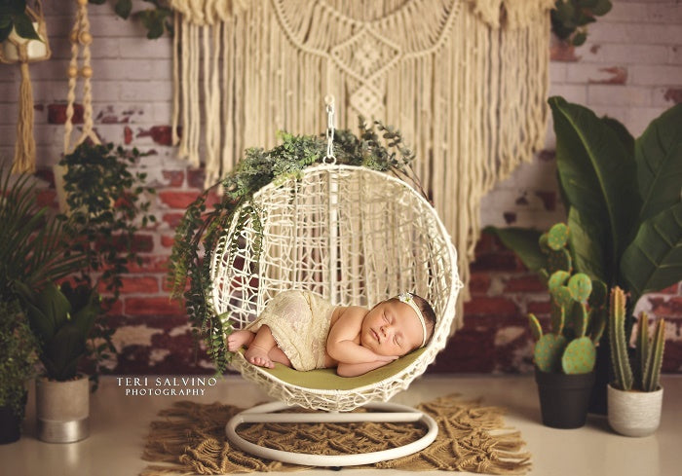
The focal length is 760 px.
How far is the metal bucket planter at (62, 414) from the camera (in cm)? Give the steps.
Opposite edges: (62, 381), (62, 444)
Real size ≈ 19.2 cm
Size in the image = 444 - 381 = 63 px
Distance from the camera = focal length * real size / size in the image = 760 * 19.2 / 63 = 231.6 cm
